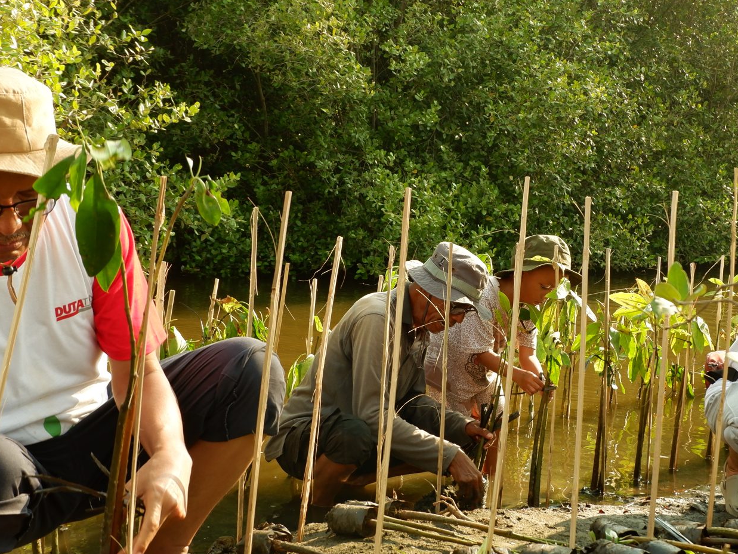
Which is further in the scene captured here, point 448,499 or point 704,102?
point 704,102

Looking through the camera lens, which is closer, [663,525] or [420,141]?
[663,525]

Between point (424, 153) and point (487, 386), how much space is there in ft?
27.1

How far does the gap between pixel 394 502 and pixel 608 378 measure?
1.54 meters

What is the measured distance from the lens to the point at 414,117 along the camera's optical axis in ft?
37.6

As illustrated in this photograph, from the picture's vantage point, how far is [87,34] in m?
8.80

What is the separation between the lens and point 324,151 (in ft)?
37.0

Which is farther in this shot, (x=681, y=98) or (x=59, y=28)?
(x=681, y=98)

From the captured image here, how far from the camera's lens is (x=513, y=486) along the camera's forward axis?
4457mm

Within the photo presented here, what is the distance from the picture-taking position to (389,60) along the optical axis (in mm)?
12090

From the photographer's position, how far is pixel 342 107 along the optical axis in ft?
37.4

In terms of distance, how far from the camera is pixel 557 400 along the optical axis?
5834mm

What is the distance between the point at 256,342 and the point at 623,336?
1946 millimetres

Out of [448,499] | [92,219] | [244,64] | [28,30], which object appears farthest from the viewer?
[244,64]

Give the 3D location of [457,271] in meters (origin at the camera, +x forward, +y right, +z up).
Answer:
(3.52, 0.32, 0.02)

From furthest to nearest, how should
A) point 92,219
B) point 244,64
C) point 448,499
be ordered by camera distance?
point 244,64 → point 448,499 → point 92,219

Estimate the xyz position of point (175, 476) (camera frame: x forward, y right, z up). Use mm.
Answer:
(1892, -360, -377)

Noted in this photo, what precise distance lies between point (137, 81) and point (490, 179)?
4351 millimetres

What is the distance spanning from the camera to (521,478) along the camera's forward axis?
4588 millimetres

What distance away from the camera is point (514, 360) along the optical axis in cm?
338

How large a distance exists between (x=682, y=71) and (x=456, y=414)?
37.4 feet

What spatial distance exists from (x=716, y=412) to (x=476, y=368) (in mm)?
1041

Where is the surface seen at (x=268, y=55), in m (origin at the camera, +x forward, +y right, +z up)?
(10.79, -1.07, 2.41)
